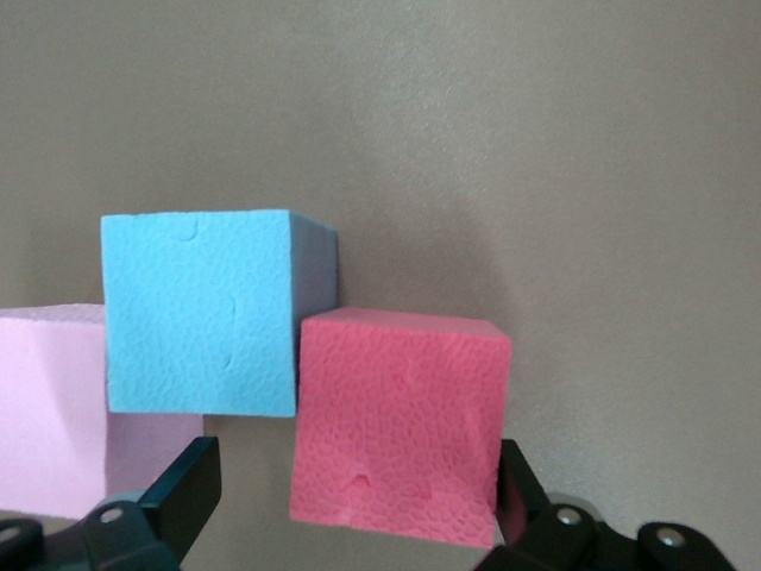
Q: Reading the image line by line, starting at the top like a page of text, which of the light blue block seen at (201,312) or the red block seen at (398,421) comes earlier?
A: The light blue block.
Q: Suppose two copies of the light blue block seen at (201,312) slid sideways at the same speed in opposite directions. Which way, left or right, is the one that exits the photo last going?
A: Right.
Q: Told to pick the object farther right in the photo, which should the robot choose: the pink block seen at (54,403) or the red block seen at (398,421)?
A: The red block.
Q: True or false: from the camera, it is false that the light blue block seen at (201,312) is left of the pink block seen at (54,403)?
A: True.
